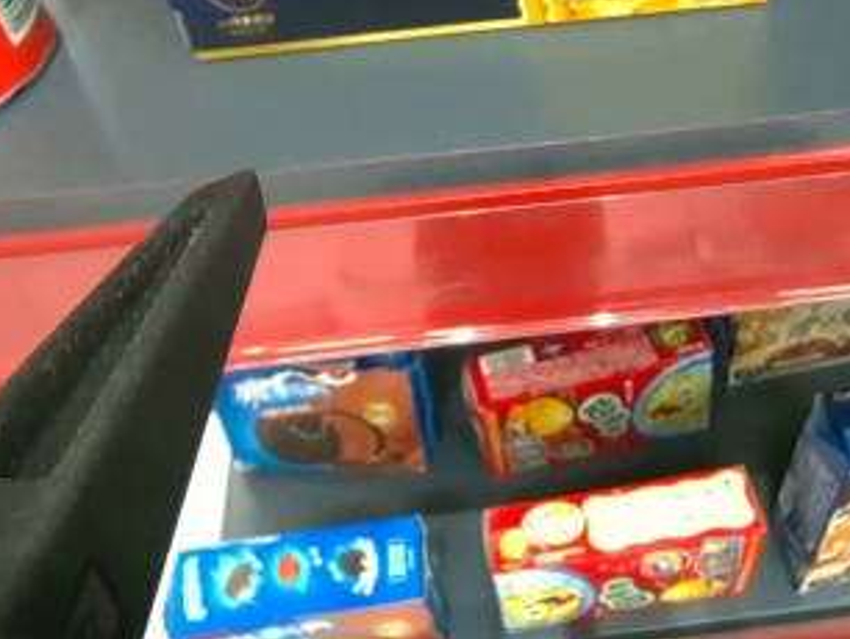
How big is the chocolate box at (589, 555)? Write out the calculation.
Real size ≈ 13.9 cm
Edges: (493, 572), (761, 525)
Apparent size = sqrt((761 - 493)^2 + (572 - 525)^2) = 272 px
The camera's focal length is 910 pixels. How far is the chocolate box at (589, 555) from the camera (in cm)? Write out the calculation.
Depth = focal length * real size / apparent size = 910 * 13.9 / 272 = 46.5 cm
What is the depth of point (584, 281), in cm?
21.8
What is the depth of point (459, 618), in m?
0.512
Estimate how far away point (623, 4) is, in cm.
24.1
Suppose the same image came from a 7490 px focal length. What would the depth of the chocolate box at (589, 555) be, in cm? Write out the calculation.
Depth = focal length * real size / apparent size = 7490 * 13.9 / 272 = 382.8 cm
